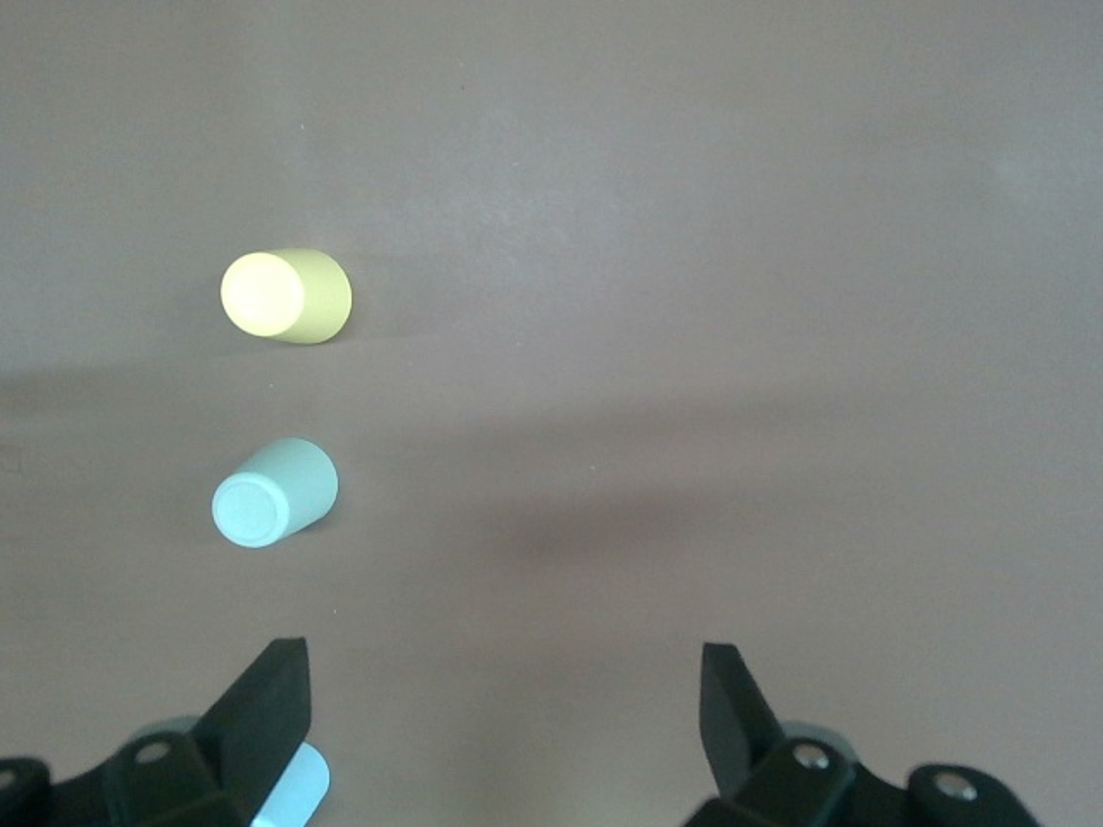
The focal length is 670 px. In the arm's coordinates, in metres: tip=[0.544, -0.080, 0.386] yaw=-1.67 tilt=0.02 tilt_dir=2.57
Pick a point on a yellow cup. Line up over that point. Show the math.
Yellow cup: at (281, 293)
Spot straight below the gripper: (542, 426)
Offset right in the picture ≈ -0.172 m
Offset up in the picture ≈ 0.106 m
Picture right, in the arm's axes = (cos(yaw), sin(yaw)) = (cos(-1.67), sin(-1.67)) = (-0.099, -0.995)
Picture up, in the arm's axes = (-sin(yaw), cos(yaw)) = (0.995, -0.099)
Move = offset right × picture right + offset up × picture up = -0.172 × (-0.099, -0.995) + 0.106 × (0.995, -0.099) = (0.122, 0.161) m
Target = tip + move = (0.544, -0.080) + (0.122, 0.161) = (0.666, 0.081) m
Length of the move = √(0.122² + 0.161²) = 0.202 m
Already lined up (within 0.02 m)? 0.202 ≥ 0.02, so no
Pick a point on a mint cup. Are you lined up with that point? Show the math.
Mint cup: at (281, 490)
Spot straight below the gripper: (542, 426)
Offset right in the picture ≈ -0.184 m
Offset up in the picture ≈ -0.030 m
Picture right, in the arm's axes = (cos(yaw), sin(yaw)) = (cos(-1.67), sin(-1.67)) = (-0.099, -0.995)
Picture up, in the arm's axes = (-sin(yaw), cos(yaw)) = (0.995, -0.099)
Move = offset right × picture right + offset up × picture up = -0.184 × (-0.099, -0.995) + (-0.030) × (0.995, -0.099) = (-0.012, 0.186) m
Target = tip + move = (0.544, -0.080) + (-0.012, 0.186) = (0.532, 0.106) m
Length of the move = √((-0.012)² + 0.186²) = 0.186 m
Lined up (within 0.02 m)? 0.186 ≥ 0.02, so no
